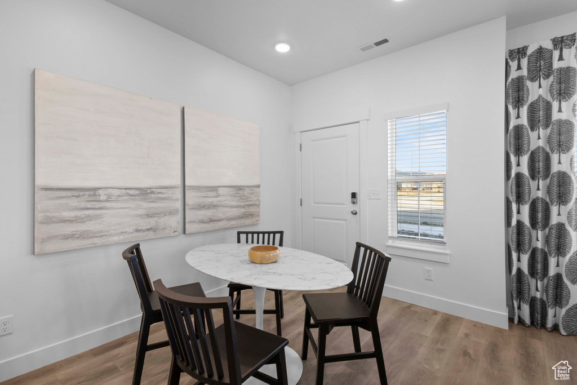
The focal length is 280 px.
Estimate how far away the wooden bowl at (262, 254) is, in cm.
190.6
